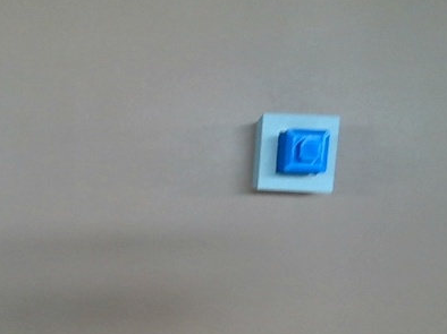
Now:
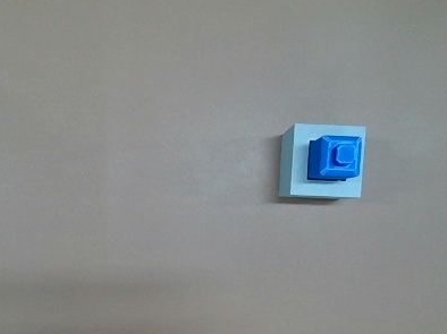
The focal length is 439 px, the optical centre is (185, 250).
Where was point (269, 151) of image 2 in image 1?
[242, 139]
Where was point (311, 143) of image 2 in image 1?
[280, 134]
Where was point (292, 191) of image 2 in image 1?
[259, 185]
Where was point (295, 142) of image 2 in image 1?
[263, 133]
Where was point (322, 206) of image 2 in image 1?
[296, 198]
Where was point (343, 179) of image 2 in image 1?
[313, 173]
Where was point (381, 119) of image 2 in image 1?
[362, 105]
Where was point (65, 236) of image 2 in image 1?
[34, 225]
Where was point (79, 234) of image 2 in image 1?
[49, 224]
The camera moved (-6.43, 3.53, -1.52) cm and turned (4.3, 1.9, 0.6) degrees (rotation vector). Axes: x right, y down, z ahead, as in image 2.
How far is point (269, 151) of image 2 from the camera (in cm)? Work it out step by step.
In image 1: (242, 139)
Lens distortion: small
Corrected for the turn = (242, 139) rotated by (-4.3, -1.9, -0.6) degrees = (225, 173)
Parallax in x = 225 - 269 = -44 px
Pixels from centre = 225 - 185 = 40 px
Depth = (focal length × move right - pixels from centre × move ahead) / parallax = (439 × (-6.43) - 40 × (-1.52)) / (-44) = (-2822.77 - (-60.8)) / (-44) = -2761.97 / (-44) = 62.8 cm
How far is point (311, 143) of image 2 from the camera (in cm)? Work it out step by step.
In image 1: (280, 134)
Lens distortion: small
Corrected for the turn = (280, 134) rotated by (-4.3, -1.9, -0.6) degrees = (262, 168)
Parallax in x = 262 - 311 = -49 px
Pixels from centre = 262 - 185 = 77 px
Depth = (focal length × move right - pixels from centre × move ahead) / parallax = (439 × (-6.43) - 77 × (-1.52)) / (-49) = (-2822.77 - (-117.04)) / (-49) = -2705.73 / (-49) = 55.2 cm
